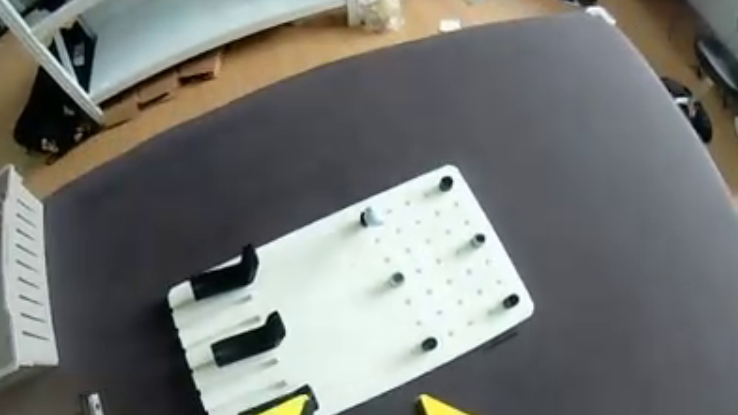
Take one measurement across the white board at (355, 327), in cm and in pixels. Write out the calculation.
True size ~ 15.7 cm
Edge pixels: (310, 226), (385, 392)
Size in pixels = sqrt((385 - 310)**2 + (392 - 226)**2) = 182 px
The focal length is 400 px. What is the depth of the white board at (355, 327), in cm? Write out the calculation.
Distance from the camera = focal length * true size / size in pixels = 400 * 15.7 / 182 = 34.5 cm
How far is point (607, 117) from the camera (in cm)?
39.6
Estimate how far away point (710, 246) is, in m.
0.35
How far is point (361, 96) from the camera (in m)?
0.40
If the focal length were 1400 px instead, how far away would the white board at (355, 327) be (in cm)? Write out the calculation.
Distance from the camera = focal length * true size / size in pixels = 1400 * 15.7 / 182 = 120.8 cm
